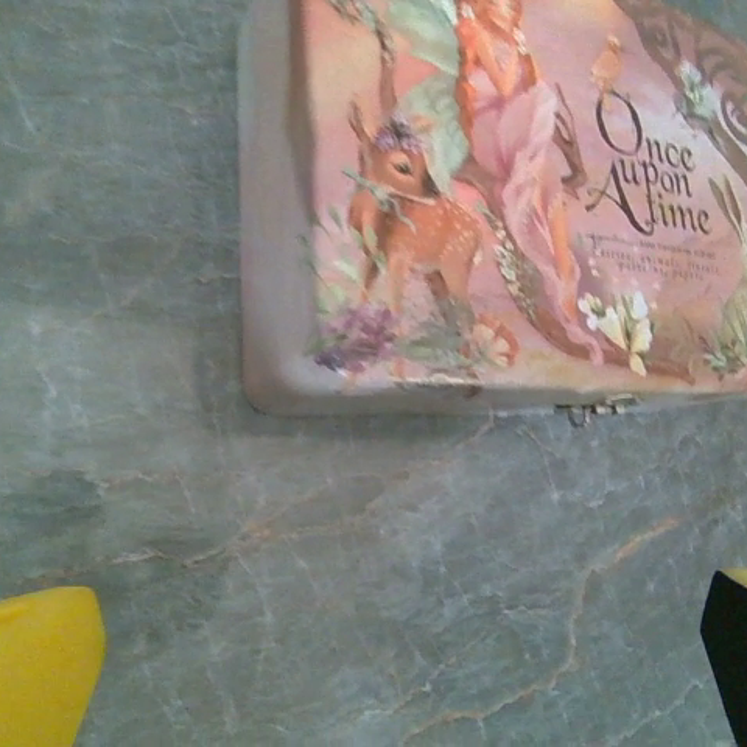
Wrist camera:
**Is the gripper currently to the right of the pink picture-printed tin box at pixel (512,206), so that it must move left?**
Nope.

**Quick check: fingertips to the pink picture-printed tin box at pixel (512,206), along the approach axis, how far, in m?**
Approx. 0.143m.

